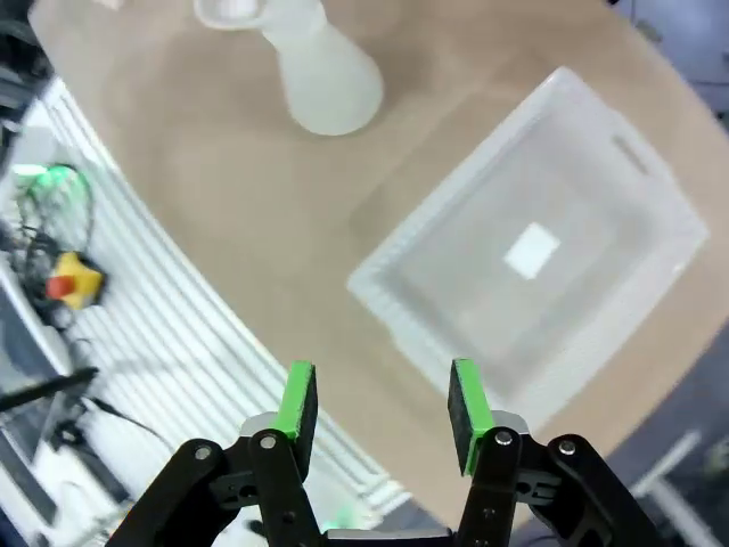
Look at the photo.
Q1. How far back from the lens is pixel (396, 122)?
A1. About 412 millimetres

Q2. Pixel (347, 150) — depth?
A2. About 421 millimetres

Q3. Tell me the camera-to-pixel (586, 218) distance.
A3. About 388 millimetres

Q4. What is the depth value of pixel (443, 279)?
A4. About 413 millimetres

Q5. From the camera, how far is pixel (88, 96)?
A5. About 468 millimetres

